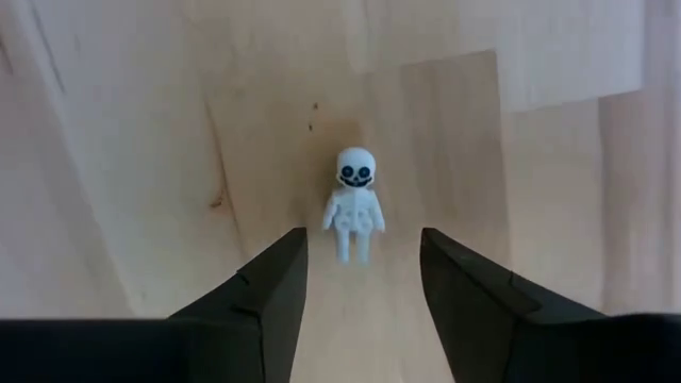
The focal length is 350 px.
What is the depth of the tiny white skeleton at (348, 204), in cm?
10.8
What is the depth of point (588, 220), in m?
0.116
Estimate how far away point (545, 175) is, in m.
0.112
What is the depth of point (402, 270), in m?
0.120
